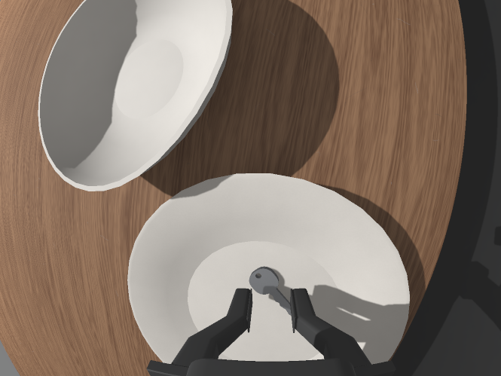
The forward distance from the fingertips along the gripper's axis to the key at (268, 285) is 12 millimetres.
